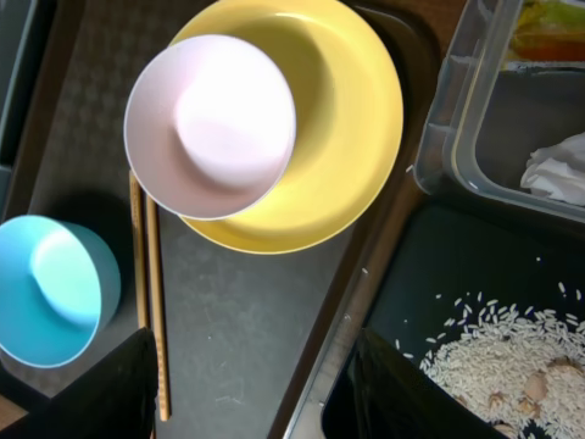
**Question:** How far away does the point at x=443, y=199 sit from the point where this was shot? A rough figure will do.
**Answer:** 28 cm.

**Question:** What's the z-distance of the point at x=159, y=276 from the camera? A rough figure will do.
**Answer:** 32 cm.

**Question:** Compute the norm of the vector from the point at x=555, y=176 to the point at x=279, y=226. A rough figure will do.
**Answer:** 17 cm.

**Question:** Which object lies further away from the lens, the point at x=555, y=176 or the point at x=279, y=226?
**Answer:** The point at x=279, y=226.

